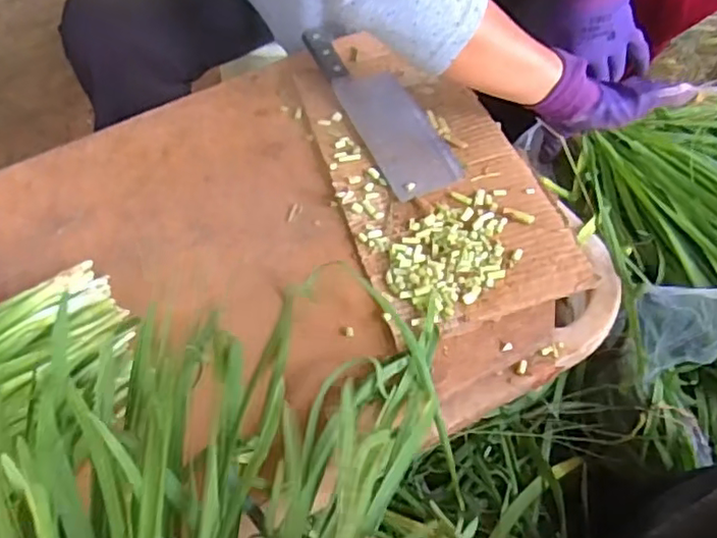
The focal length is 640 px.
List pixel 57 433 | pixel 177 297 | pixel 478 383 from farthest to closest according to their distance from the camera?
pixel 177 297 → pixel 478 383 → pixel 57 433

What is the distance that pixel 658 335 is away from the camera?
0.537 metres

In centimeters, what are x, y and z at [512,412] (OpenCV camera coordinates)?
(13.8, 12.8, 57.3)

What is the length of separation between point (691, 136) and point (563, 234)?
0.636 feet

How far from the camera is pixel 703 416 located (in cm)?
54.4

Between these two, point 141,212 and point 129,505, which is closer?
point 129,505

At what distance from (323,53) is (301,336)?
0.339 meters

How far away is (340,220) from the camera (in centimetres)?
57.4

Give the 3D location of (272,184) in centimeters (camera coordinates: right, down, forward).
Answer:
(-8.3, -8.1, 61.4)

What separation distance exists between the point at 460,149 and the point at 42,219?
409 mm

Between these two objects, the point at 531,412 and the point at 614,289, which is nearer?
the point at 614,289

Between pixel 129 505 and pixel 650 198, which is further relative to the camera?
pixel 650 198

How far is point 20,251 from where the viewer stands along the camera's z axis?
0.595 metres

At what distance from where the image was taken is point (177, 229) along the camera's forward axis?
58.9cm

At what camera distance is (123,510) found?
31.7 cm

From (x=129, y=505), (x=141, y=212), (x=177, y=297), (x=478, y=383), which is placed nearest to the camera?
(x=129, y=505)

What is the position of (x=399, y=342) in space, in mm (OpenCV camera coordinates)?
(31, 56, 486)

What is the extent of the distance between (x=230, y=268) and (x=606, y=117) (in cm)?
36.8

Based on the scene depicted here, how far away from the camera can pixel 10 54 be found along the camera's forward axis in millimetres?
1521

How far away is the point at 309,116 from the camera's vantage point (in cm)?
66.4

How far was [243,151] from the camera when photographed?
0.647 meters

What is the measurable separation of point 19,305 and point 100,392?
143 millimetres

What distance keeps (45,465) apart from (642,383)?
1.479ft
